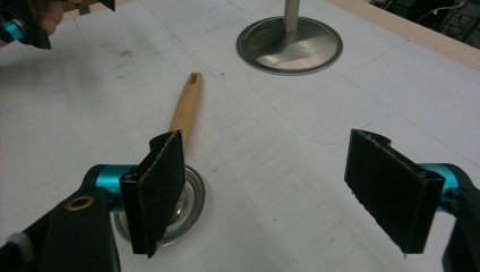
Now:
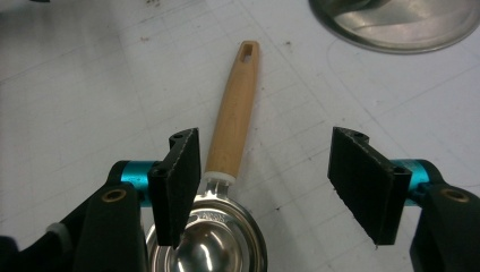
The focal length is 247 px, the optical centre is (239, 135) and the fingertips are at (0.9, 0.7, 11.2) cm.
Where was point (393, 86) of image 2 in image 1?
[290, 93]
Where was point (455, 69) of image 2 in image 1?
[327, 81]
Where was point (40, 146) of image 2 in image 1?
[34, 152]
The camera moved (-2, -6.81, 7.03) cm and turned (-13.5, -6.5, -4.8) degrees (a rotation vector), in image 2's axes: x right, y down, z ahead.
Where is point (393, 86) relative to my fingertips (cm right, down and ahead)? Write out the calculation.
Same point in image 1: (290, 93)
Lens distortion: small
Without the rotation = (290, 93) rotated by (13.5, 6.5, 4.8) degrees = (331, 33)
Parallax in x = 331 - 393 = -62 px
Pixels from centre = 331 - 239 = 92 px
Depth = (focal length × move right - pixels from centre × move ahead) / parallax = (247 × (-2) - 92 × 7.03) / (-62) = (-494 - 646.76) / (-62) = -1140.76 / (-62) = 18.4 cm
Right of the camera = (x - centre x) × depth / focal length = (393 - 239) × 18.4 / 247 = 11.5 cm
Down from the camera = (y - centre y) × depth / focal length = (86 - 135) × 18.4 / 247 = -3.7 cm
Offset = (right, down, depth) - fingertips = (11.5, -3.7, 18.4) - (0.9, 0.7, 11.2) = (10.6, -4.4, 7.2) cm
Between the fingers? no
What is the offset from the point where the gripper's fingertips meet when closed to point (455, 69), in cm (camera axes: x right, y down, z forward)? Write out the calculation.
Same point in image 1: (327, 81)
Lens distortion: small
Without the rotation = (327, 81) rotated by (13.5, 6.5, 4.8) degrees = (377, 21)
Parallax in x = 377 - 455 = -78 px
Pixels from centre = 377 - 239 = 138 px
Depth = (focal length × move right - pixels from centre × move ahead) / parallax = (247 × (-2) - 138 × 7.03) / (-78) = (-494 - 970.14) / (-78) = -1464.14 / (-78) = 18.8 cm
Right of the camera = (x - centre x) × depth / focal length = (455 - 239) × 18.8 / 247 = 16.4 cm
Down from the camera = (y - centre y) × depth / focal length = (69 - 135) × 18.8 / 247 = -5.0 cm
Offset = (right, down, depth) - fingertips = (16.4, -5.0, 18.8) - (0.9, 0.7, 11.2) = (15.5, -5.7, 7.6) cm
Between the fingers? no
